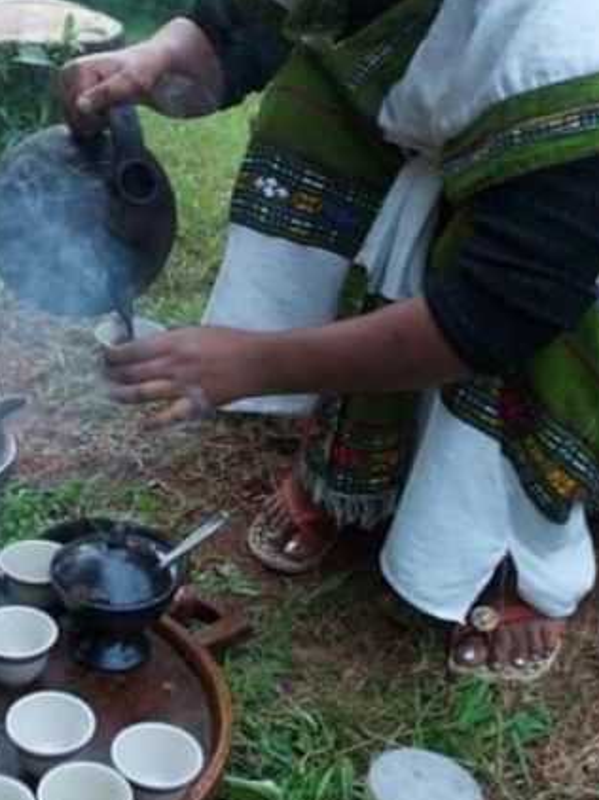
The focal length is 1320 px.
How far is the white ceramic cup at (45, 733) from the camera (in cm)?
205.5
